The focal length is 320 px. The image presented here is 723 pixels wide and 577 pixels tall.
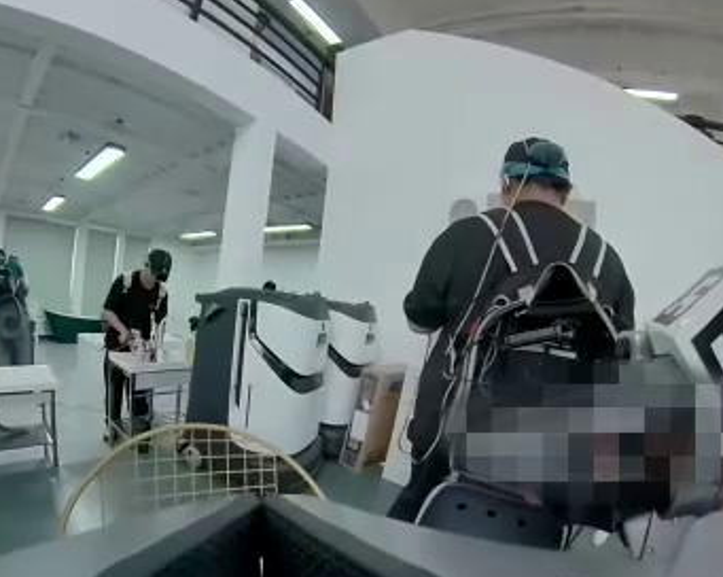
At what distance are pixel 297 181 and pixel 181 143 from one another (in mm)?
1499

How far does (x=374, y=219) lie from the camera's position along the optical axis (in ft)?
8.779

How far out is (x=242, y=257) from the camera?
2.135 meters

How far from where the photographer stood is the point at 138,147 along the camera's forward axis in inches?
111.71

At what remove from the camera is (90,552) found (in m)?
0.045

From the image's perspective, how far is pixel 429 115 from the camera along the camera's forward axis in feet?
8.315

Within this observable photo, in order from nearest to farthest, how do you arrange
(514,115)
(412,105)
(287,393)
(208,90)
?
(287,393) < (208,90) < (514,115) < (412,105)

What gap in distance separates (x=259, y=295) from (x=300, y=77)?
246.2 cm

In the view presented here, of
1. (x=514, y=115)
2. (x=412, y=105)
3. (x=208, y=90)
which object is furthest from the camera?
(x=412, y=105)

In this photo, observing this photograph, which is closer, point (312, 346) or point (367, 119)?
point (312, 346)

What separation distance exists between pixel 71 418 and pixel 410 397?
8.903 ft

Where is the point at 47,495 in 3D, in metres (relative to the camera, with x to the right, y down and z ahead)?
(-1.391, 0.959, 0.814)

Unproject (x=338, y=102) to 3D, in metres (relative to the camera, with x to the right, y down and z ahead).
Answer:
(-0.143, -1.826, 3.050)

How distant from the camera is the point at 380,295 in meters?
2.544

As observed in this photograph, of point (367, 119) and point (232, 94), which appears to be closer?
point (232, 94)

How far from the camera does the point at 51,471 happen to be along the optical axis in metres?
0.975

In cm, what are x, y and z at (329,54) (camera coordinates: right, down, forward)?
(-19.2, -256.8, 323.4)

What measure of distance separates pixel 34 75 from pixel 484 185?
3.123m

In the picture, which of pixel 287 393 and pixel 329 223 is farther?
pixel 329 223

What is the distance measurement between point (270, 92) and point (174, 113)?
0.897 m

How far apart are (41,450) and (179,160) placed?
3315mm

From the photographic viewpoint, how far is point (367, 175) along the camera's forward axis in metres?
2.770

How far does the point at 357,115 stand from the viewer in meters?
2.907
